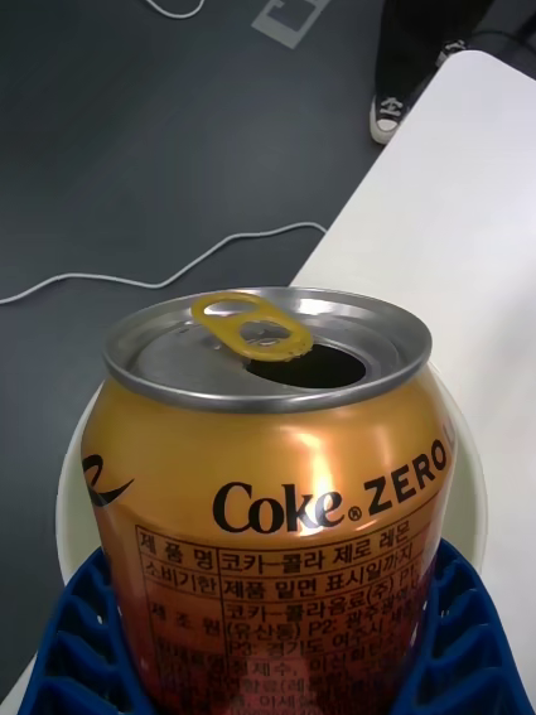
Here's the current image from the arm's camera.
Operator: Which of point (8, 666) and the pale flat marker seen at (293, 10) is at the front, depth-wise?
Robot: point (8, 666)
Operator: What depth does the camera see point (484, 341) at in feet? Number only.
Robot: 1.7
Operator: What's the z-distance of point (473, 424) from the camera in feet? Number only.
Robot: 1.6
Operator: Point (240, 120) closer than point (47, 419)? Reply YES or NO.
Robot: NO
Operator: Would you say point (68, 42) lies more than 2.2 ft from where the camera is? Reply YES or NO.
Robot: YES
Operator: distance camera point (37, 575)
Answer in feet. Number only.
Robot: 3.8
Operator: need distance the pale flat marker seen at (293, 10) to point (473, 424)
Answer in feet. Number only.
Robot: 5.2
